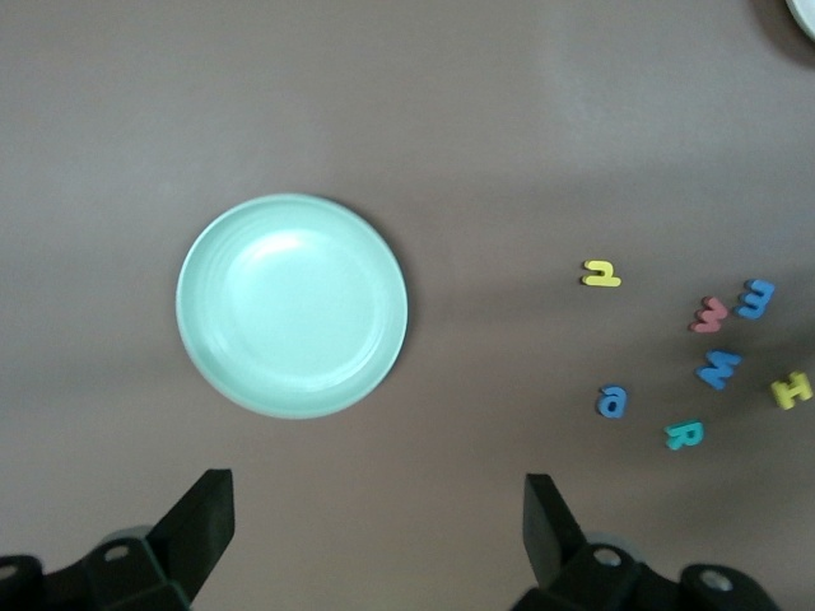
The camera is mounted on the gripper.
**Question:** Do we move right or left to line up with the blue plate located at (293, 295)? Use a full sentence.
**Answer:** Relative to my fingers, the blue plate located at (293, 295) is on my left.

**Question:** Report the distance the blue plate located at (293, 295) lies ahead of the fingertips along the gripper's heading. Use mm. Use a full sentence.
**Answer:** Looking down the gripper's axis, the fingertips are behind the blue plate located at (293, 295) by 290 mm.

